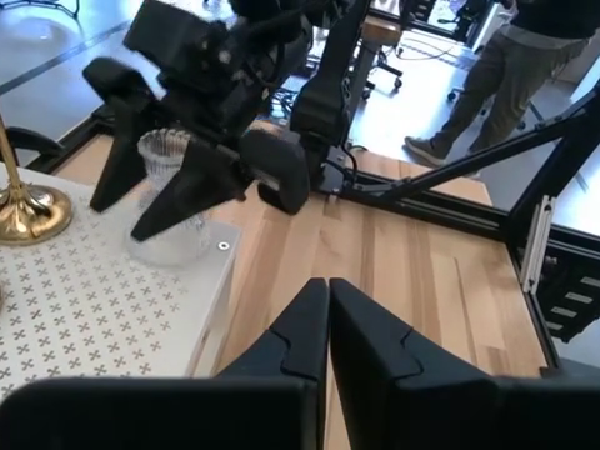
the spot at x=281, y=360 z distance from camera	6 centimetres
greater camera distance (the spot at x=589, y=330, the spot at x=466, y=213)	the spot at x=589, y=330
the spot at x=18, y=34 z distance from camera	304 centimetres
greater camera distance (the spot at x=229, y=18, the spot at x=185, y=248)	the spot at x=185, y=248
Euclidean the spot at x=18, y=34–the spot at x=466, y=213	365 centimetres
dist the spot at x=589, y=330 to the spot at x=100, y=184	237 centimetres
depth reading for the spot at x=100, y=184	29 centimetres
